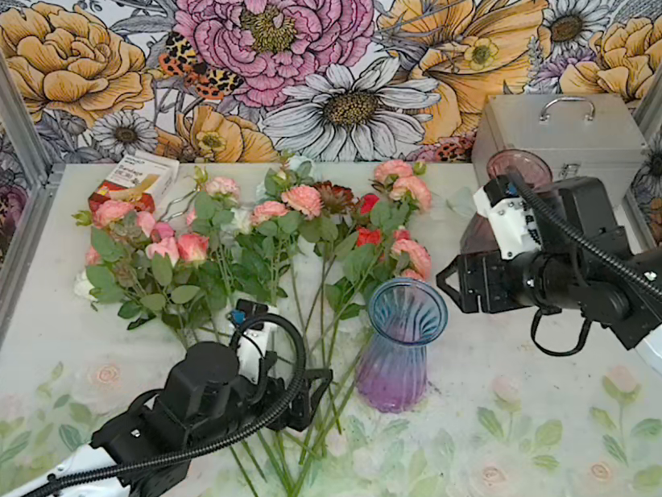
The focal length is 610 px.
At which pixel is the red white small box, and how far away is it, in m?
(141, 178), 1.165 m
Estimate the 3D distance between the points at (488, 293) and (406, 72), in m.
0.584
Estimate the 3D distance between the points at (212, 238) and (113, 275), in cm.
17.6
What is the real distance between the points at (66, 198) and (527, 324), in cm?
88.0
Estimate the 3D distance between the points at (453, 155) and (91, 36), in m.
0.732
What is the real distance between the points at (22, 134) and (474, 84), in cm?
86.9
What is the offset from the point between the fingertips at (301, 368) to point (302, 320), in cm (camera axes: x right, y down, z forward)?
-0.1, -3.2, 19.6
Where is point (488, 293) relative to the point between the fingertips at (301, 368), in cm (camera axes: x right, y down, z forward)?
19.9, -11.6, -15.3
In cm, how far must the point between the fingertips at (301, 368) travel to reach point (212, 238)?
35.7
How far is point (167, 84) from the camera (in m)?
1.135
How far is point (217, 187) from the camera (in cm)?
111.7
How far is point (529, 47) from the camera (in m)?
1.074
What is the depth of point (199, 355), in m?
0.622
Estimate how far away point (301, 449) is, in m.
0.874
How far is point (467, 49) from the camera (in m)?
1.075
